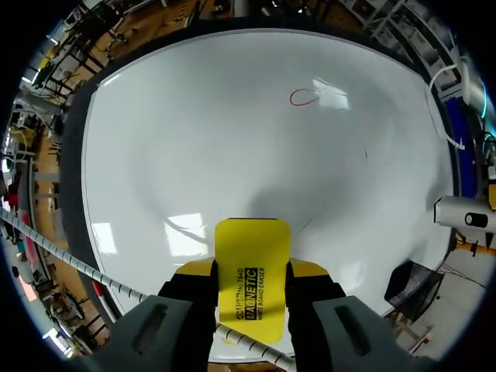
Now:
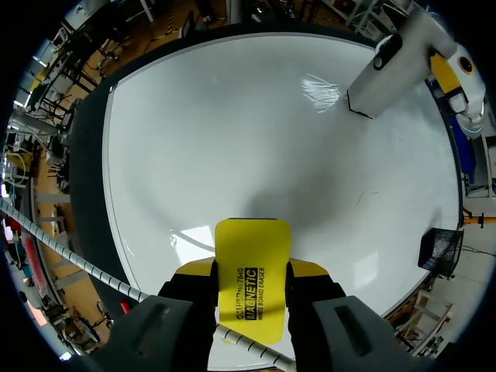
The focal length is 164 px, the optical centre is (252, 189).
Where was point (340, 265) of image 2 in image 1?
hidden
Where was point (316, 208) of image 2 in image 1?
hidden
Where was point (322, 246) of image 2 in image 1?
hidden
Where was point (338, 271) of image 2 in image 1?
hidden
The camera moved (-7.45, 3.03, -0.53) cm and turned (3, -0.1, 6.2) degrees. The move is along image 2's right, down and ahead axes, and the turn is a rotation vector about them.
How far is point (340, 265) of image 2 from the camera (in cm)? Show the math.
Same point in image 1: hidden, so can't triangulate
Depth by eye ≈ 17.4 cm
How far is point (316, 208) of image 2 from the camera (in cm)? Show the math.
Same point in image 1: hidden, so can't triangulate
Depth by eye ≈ 17.7 cm
